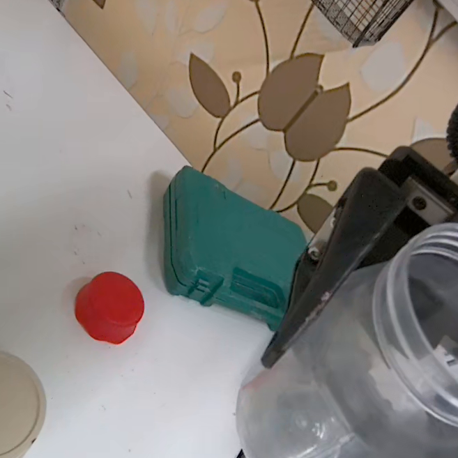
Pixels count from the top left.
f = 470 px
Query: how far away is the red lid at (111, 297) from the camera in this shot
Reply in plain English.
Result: I'd estimate 48.7 cm.
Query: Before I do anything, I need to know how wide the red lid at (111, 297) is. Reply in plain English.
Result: Somewhere near 6.9 cm.
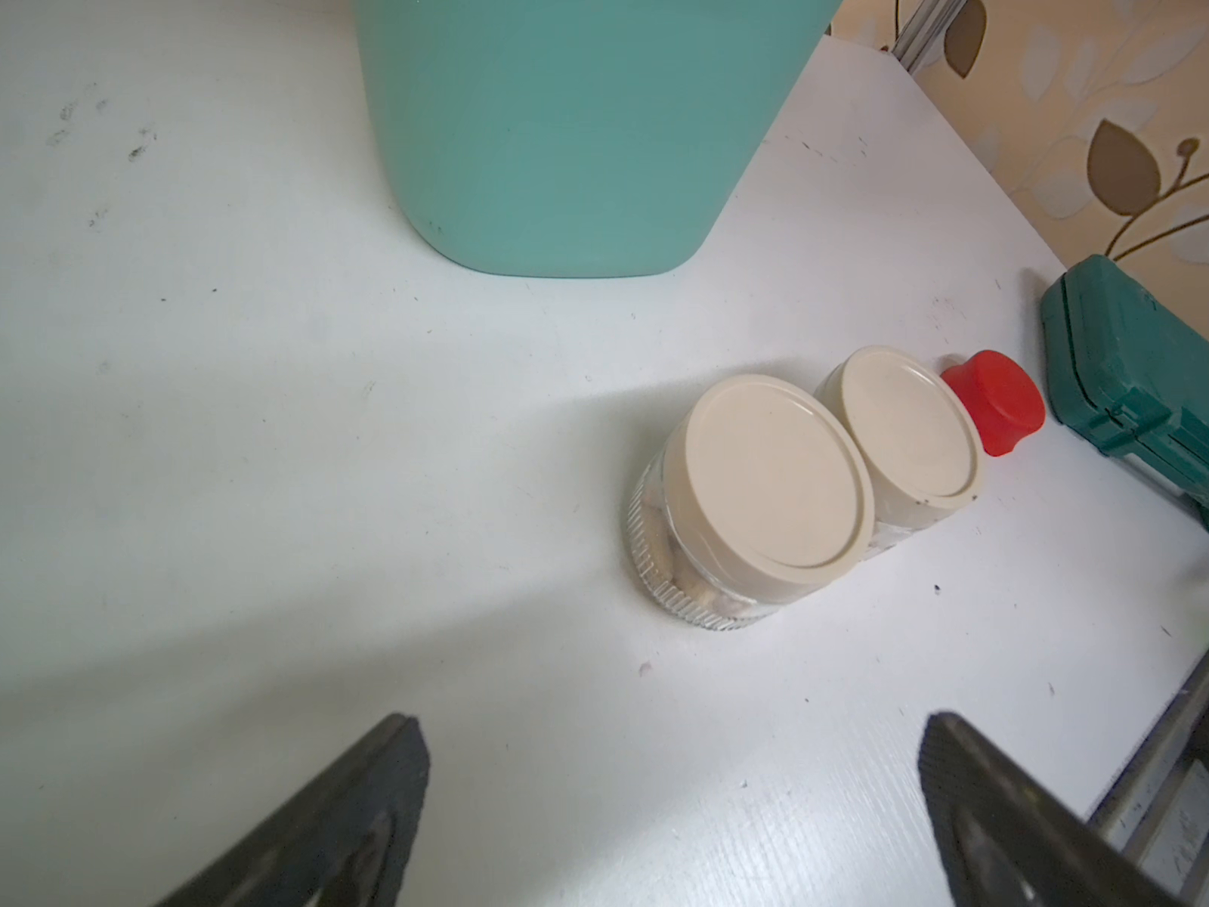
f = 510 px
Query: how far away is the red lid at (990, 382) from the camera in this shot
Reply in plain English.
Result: I'd estimate 35.0 cm.
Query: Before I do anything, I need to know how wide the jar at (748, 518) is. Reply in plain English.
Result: Somewhere near 9.9 cm.
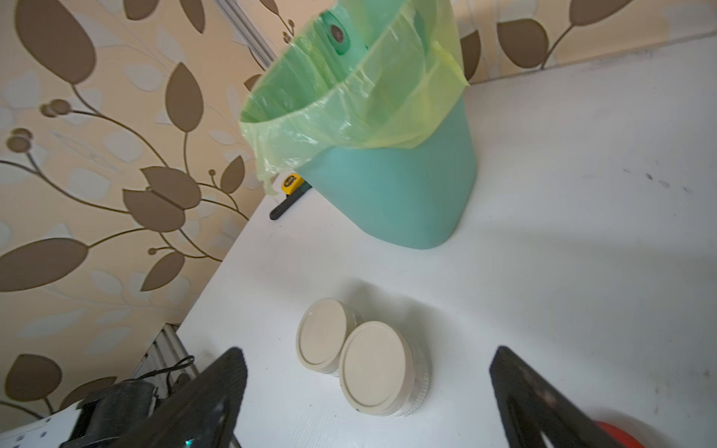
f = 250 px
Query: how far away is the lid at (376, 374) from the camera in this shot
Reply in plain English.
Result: I'd estimate 25.8 cm.
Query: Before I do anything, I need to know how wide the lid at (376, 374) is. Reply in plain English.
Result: Somewhere near 8.3 cm.
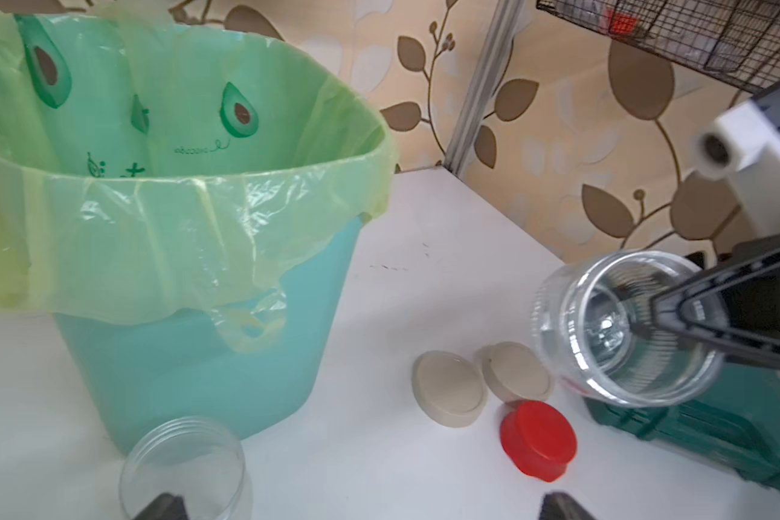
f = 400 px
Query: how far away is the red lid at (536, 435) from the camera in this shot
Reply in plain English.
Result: I'd estimate 39.8 cm.
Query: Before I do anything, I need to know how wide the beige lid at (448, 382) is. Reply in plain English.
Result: Somewhere near 8.0 cm.
